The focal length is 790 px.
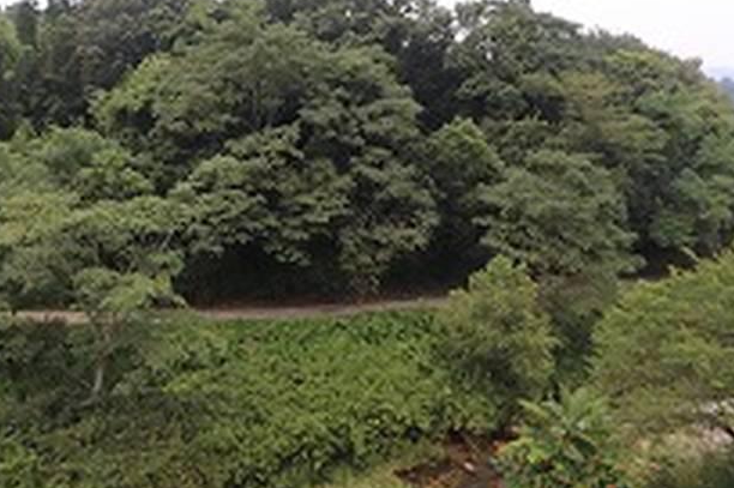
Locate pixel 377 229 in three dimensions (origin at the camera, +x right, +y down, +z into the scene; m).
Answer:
(0.24, -0.44, 22.41)

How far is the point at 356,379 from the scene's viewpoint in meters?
20.1

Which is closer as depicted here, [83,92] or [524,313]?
[524,313]

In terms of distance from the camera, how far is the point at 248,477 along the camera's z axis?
17.1 m

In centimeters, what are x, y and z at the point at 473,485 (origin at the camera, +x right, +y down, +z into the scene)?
(234, 542, 1911)

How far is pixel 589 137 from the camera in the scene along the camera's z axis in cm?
2641

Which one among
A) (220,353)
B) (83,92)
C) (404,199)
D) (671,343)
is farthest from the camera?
(83,92)

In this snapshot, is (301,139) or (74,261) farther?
(301,139)

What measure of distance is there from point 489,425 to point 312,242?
6.95m

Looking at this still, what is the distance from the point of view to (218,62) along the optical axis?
75.0 feet

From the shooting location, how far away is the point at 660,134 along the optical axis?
2797 cm

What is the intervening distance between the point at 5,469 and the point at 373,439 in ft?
26.3

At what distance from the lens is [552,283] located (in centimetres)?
2256

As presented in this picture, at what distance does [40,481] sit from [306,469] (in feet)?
18.2

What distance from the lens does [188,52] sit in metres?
24.5

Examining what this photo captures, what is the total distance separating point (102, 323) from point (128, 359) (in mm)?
1576

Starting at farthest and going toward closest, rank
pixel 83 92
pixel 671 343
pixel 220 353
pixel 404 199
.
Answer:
pixel 83 92 > pixel 404 199 > pixel 220 353 > pixel 671 343

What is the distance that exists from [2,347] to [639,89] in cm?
2444

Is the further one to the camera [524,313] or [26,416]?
[524,313]

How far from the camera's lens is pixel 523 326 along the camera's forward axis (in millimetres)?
19988

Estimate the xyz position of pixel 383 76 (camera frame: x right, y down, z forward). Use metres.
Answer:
(0.48, -5.21, 24.22)

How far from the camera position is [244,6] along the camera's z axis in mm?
26574

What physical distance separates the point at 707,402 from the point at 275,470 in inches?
337
